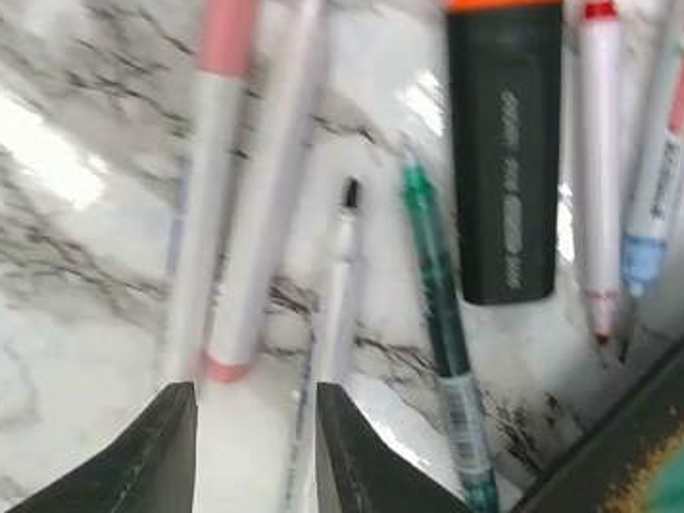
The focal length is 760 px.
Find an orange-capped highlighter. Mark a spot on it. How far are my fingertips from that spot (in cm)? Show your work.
Where the fingertips would meet: pixel (254, 401), depth ~ 14.9 cm
Orange-capped highlighter: pixel (504, 18), depth ~ 16.8 cm
Forward = object depth - fingertip depth = 16.8 - 14.9 = 1.9 cm
Right of the fingertips ~ 5.5 cm
Down from the fingertips ~ -8.3 cm
Straight-line distance = sqrt(forward**2 + right**2 + down**2) = sqrt(1.9**2 + 5.5**2 + (-8.3)**2) = 10.1 cm
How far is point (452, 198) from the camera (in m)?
0.196
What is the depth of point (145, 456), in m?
0.105
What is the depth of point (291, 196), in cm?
19.9
